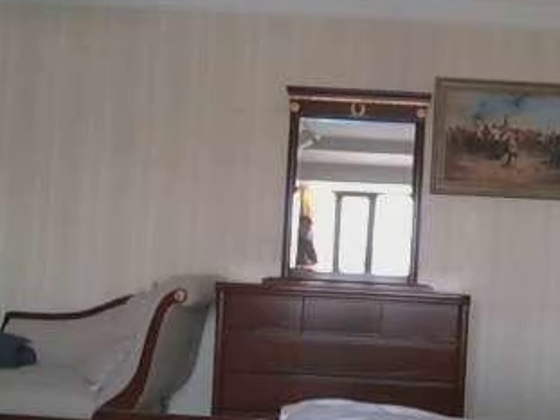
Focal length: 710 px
The dresser at 339,345 sits 3.14 metres from the camera.
Seen from the camera, pixel 425,73 lies at a depth of 3.65 metres.
The distance from the camera to pixel 231,18 is 3.82 metres.
Between pixel 204,145 and pixel 438,384, the one lying at greater depth is pixel 204,145.
Taking depth into account, pixel 134,190 and the dresser at 339,345 are 1.39 metres apart.
distance from pixel 438,384 to pixel 382,260 is roughly 0.75 metres
